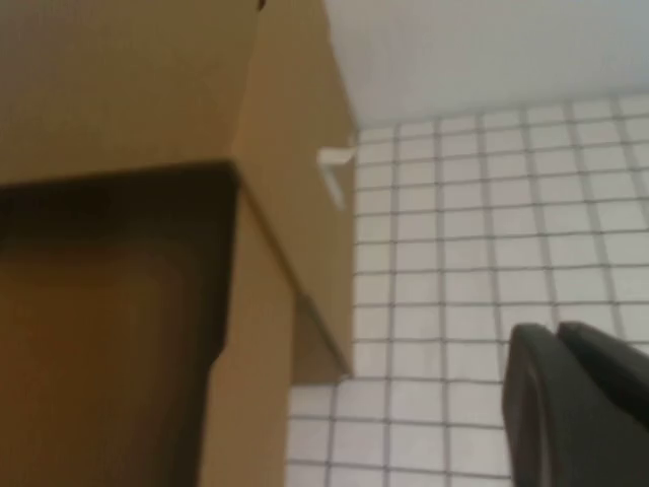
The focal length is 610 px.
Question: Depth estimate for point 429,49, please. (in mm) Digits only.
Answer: 661

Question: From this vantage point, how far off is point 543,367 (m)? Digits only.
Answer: 0.096

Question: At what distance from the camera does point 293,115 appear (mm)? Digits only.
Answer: 459

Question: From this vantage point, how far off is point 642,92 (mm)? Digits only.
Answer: 678

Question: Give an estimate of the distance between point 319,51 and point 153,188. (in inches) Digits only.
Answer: 10.1

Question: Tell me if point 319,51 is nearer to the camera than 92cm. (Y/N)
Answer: Y.

